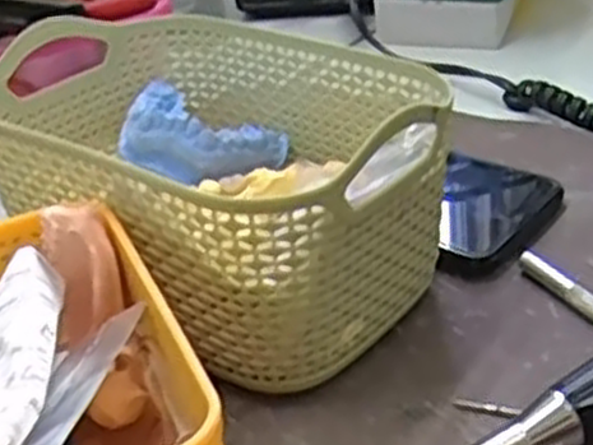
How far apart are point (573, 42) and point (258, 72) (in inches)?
12.45

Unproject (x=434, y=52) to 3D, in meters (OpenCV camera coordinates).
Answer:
(0.084, -0.104, 0.587)

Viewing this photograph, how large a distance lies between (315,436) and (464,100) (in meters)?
0.272

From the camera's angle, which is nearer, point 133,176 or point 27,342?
point 27,342

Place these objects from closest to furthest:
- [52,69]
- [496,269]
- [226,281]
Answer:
[226,281] → [496,269] → [52,69]

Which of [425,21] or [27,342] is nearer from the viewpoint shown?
[27,342]

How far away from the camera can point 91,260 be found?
0.312m

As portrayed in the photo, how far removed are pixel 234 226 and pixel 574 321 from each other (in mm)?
140

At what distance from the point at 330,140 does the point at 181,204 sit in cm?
11.9

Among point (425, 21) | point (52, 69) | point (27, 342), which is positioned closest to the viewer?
point (27, 342)

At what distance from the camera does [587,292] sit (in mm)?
352

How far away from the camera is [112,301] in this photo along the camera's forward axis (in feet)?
1.037

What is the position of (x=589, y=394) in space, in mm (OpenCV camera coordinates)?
(88, 52, 286)

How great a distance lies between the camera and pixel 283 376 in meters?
0.324

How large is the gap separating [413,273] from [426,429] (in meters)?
0.058

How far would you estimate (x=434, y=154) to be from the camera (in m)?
0.327

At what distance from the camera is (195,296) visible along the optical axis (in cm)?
31.3

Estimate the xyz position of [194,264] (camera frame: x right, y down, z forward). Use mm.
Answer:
(-32, 13, 309)

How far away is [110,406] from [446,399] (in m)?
0.111

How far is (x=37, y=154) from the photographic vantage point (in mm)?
340

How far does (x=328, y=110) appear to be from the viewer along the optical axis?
39.7cm

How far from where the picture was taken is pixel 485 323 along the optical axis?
1.170 ft

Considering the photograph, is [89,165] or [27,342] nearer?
[27,342]
